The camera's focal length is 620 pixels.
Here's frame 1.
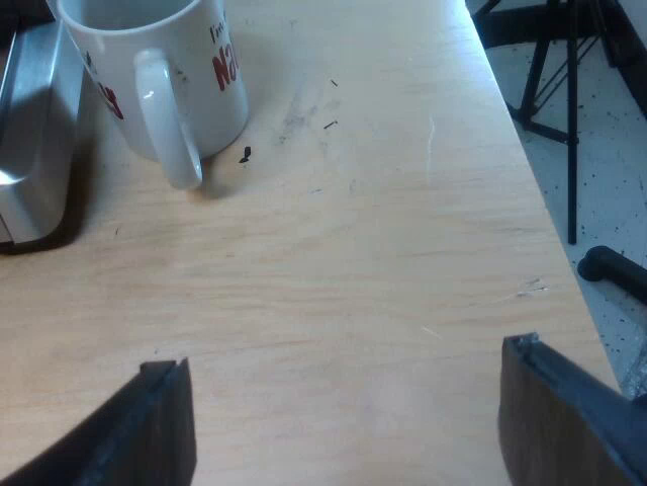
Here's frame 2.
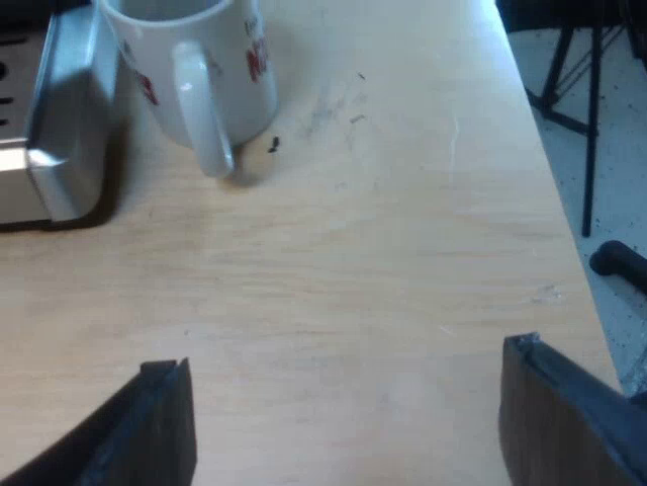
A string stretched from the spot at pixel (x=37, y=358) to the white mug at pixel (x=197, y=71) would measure 169 mm.
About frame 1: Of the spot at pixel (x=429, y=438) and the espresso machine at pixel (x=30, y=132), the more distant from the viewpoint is the espresso machine at pixel (x=30, y=132).
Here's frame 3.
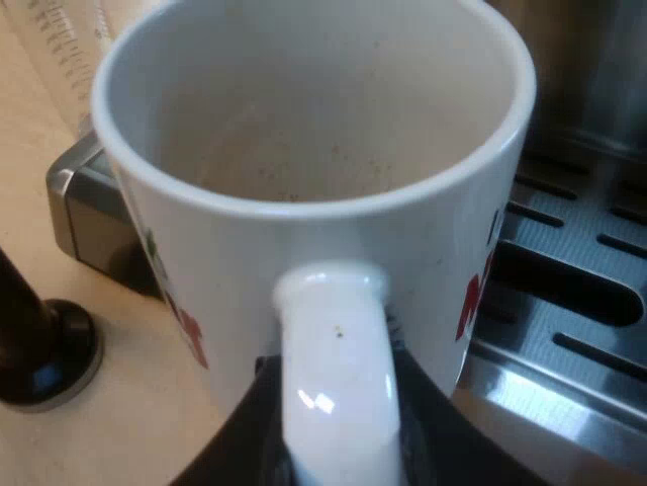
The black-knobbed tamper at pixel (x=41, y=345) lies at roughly 255 mm from the camera.
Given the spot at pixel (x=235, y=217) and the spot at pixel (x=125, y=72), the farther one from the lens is the spot at pixel (x=125, y=72).
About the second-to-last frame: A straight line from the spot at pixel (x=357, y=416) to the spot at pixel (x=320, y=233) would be 107 mm long.
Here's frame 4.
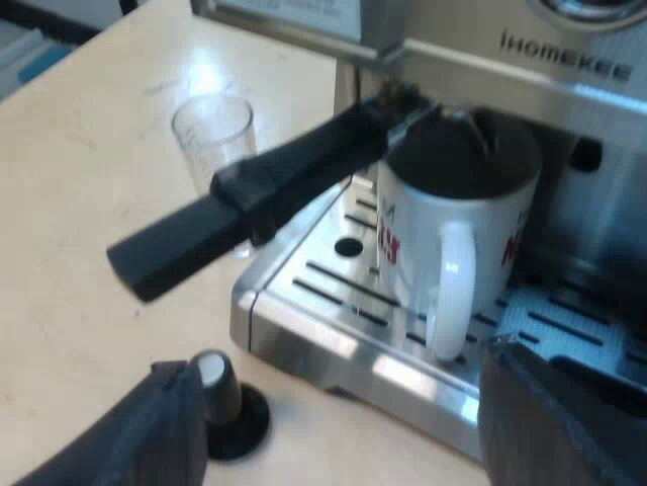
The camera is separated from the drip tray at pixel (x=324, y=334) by 358 mm.
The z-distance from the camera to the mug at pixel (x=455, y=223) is 293 mm.
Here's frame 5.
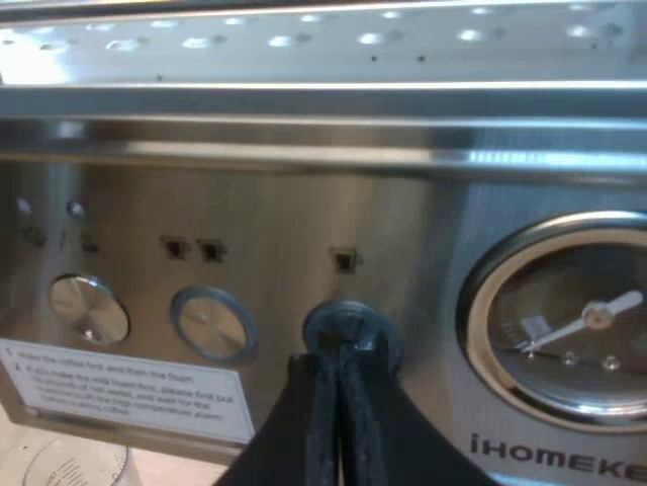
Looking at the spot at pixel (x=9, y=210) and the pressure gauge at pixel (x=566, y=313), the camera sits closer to the pressure gauge at pixel (x=566, y=313).
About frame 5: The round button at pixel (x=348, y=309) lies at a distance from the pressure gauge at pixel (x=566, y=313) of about 38 mm.
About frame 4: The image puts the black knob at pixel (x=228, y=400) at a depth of 342 mm.
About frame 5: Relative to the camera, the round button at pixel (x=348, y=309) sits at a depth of 116 mm.
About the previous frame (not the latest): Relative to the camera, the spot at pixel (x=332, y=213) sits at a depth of 418 mm.
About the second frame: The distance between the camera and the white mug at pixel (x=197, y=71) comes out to 308 mm.
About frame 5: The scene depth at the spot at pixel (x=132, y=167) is 108 mm.
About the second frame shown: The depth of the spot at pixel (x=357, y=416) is 300 mm.
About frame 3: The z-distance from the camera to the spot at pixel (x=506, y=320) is 207 mm.
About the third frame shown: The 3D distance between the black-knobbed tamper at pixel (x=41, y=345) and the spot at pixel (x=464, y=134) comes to 196 mm.
